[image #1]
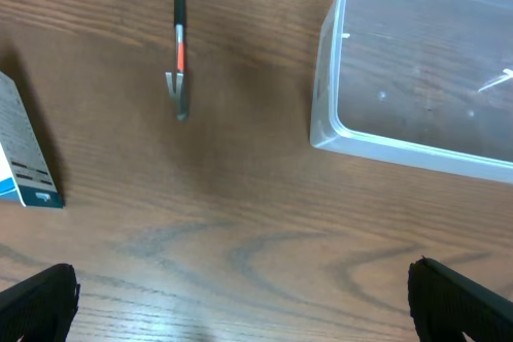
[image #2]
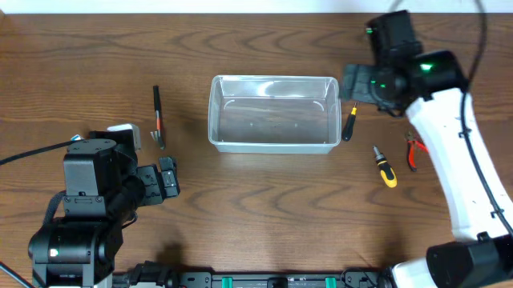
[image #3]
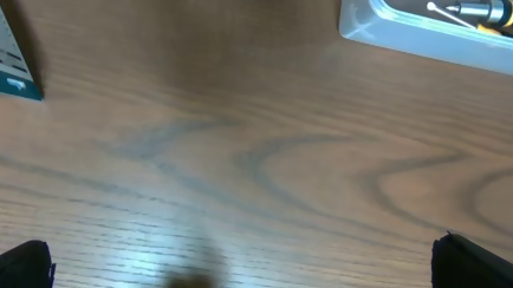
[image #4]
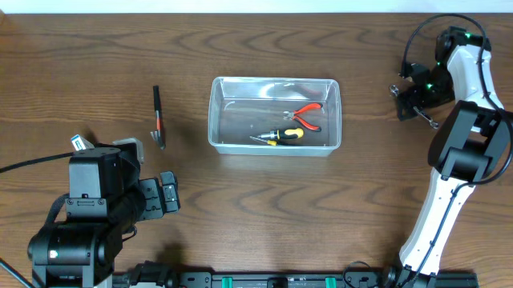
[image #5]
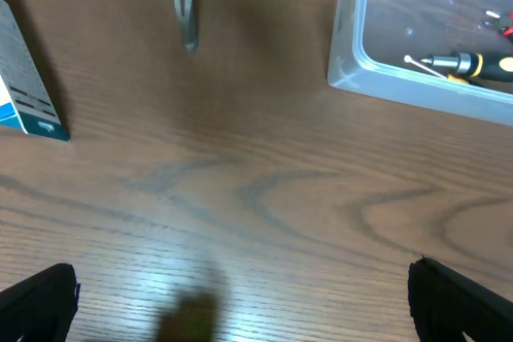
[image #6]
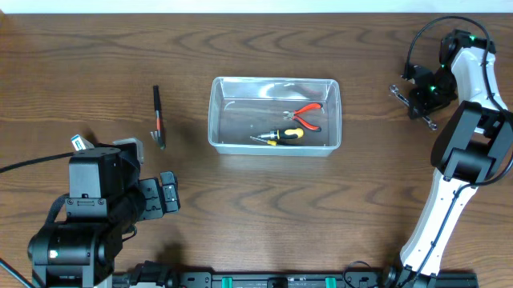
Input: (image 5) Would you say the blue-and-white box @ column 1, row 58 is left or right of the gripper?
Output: Left
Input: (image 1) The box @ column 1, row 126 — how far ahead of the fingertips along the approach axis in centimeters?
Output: 19.2 cm
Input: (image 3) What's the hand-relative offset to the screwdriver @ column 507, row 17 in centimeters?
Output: Right: 24.4 cm, up: 0.2 cm, forward: 28.7 cm
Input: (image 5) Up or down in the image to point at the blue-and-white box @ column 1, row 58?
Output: Up
